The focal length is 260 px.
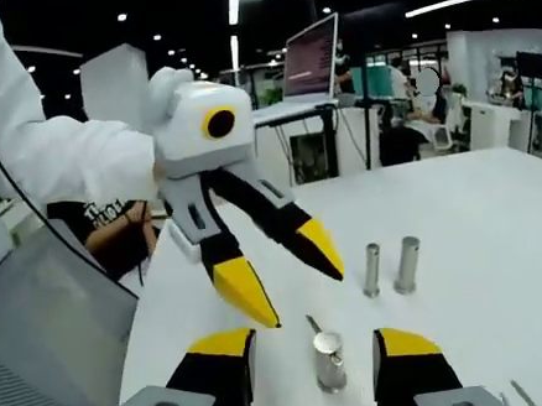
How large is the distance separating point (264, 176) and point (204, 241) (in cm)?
8.1

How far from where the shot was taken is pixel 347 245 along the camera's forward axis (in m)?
0.358

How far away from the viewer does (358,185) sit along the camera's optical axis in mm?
554

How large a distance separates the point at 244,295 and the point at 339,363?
85 mm

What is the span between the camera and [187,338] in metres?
0.250

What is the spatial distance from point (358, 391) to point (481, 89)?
6.087 metres

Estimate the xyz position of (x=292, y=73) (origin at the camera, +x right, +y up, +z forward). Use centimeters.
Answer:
(6.4, 44.0, 81.2)

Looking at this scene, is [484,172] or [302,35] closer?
[484,172]

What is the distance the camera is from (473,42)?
11.505ft

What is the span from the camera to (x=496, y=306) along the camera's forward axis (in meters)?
0.186

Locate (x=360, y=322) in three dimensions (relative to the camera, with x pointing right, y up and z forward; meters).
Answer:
(0.088, -0.119, 0.231)

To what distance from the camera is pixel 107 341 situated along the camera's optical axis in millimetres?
236

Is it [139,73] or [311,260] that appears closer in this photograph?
[311,260]

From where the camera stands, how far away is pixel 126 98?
3967 millimetres

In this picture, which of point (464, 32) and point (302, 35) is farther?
point (464, 32)

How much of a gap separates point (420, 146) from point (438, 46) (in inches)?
167.75

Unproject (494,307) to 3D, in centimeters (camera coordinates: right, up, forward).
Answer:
(23.4, -11.0, 18.6)

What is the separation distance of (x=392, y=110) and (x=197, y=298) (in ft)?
8.516

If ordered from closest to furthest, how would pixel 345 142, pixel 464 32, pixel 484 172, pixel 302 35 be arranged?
pixel 484 172 → pixel 302 35 → pixel 345 142 → pixel 464 32

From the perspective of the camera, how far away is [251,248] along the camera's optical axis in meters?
0.398

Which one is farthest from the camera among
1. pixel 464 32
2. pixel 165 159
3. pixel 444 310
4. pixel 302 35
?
pixel 464 32

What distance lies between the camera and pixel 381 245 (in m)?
0.340

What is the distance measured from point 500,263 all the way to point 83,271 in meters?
0.546
